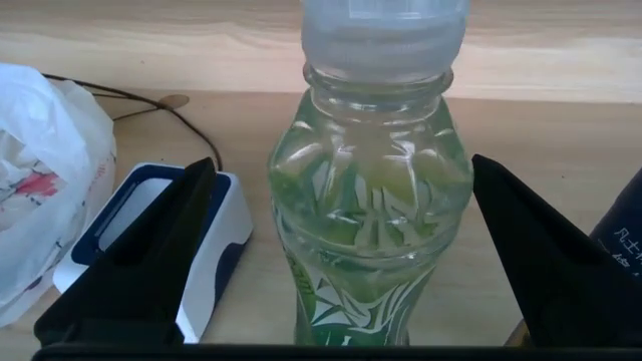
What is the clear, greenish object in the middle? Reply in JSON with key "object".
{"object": "plastic bottle"}
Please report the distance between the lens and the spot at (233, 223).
~25.2 cm.
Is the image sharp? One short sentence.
The image is slightly soft, but the main objects are still clear.
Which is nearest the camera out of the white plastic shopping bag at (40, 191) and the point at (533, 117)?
The white plastic shopping bag at (40, 191).
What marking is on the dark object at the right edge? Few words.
Light-coloured Chinese characters
